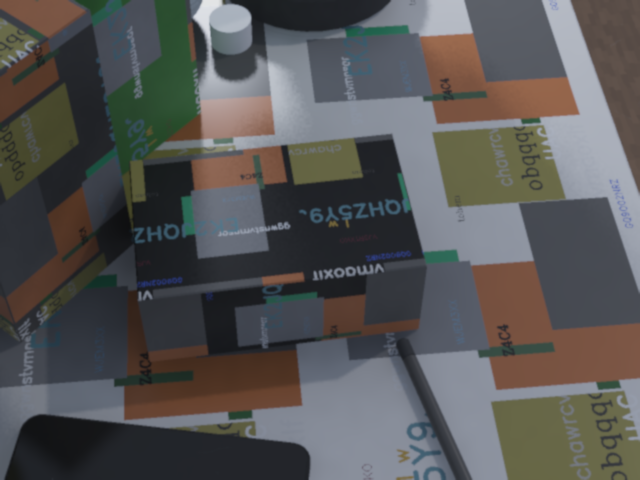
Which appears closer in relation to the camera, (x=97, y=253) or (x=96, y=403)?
(x=96, y=403)

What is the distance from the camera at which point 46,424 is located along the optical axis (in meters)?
0.630

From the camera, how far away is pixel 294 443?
24.59 inches

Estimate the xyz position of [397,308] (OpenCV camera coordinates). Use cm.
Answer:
(4.5, 3.9, 65.9)

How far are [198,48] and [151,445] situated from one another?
1.071ft

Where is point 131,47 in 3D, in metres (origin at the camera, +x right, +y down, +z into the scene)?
(-0.114, -0.116, 0.690)

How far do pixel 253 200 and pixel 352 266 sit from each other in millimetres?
73

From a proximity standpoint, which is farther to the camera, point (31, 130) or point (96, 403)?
point (96, 403)

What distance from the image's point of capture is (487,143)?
775mm

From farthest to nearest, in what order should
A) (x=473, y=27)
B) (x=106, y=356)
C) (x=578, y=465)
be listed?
1. (x=473, y=27)
2. (x=106, y=356)
3. (x=578, y=465)

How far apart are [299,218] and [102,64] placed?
15.1cm

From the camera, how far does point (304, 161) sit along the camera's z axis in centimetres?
67.8

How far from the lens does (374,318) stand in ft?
2.178

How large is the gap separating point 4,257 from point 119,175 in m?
0.087

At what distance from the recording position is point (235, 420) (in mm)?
641

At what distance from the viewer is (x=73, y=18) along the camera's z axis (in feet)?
1.856

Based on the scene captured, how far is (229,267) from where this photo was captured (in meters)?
0.629
